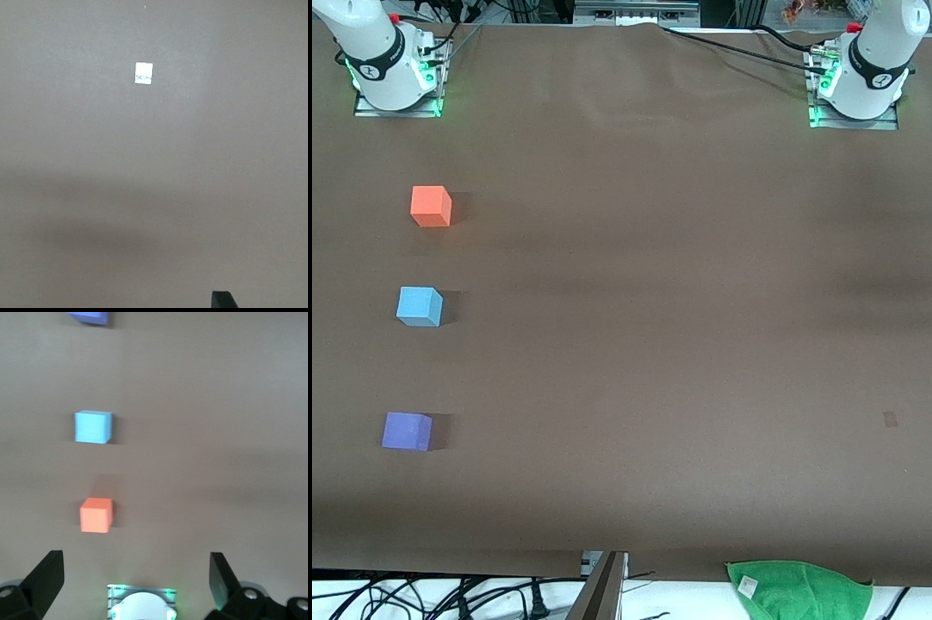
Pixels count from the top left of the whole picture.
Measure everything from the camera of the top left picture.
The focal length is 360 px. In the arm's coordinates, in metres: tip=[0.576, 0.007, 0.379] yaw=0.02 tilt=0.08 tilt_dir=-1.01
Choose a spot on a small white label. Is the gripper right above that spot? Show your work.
Small white label: at (144, 73)
Where the gripper would land: (111, 162)
Error right in the image ≈ 0.052 m
Error up in the image ≈ 0.131 m
Image right, in the arm's axes = (cos(yaw), sin(yaw)) = (cos(0.02), sin(0.02)) = (1.000, 0.020)
Image up, in the arm's axes = (-sin(yaw), cos(yaw)) = (-0.020, 1.000)
Move = error right × image right + error up × image up = 0.052 × (1.000, 0.020) + 0.131 × (-0.020, 1.000) = (0.049, 0.132) m
New position = tip + move = (0.576, 0.007) + (0.049, 0.132) = (0.625, 0.139) m
Distance to move = √(0.049² + 0.132²) = 0.141 m
Lined up (within 0.02 m)? 0.141 ≥ 0.02, so no
